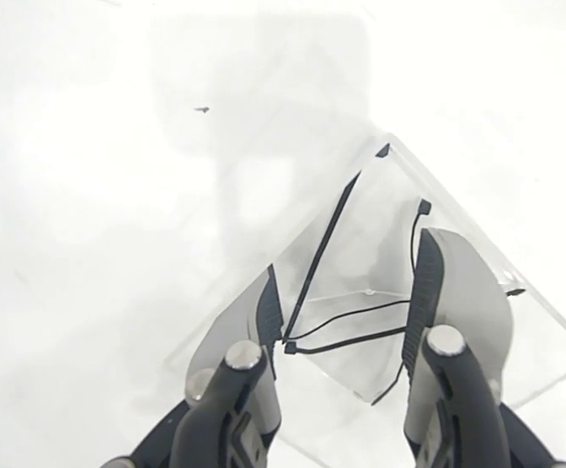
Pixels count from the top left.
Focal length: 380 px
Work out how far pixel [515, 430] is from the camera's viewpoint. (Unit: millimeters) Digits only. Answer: 68
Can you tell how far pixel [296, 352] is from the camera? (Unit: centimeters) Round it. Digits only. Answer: 16
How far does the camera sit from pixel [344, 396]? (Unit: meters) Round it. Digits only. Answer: 0.17
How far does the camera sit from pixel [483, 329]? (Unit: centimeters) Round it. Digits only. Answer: 8
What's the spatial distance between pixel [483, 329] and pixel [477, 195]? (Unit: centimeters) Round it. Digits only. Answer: 6
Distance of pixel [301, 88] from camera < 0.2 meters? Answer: Yes
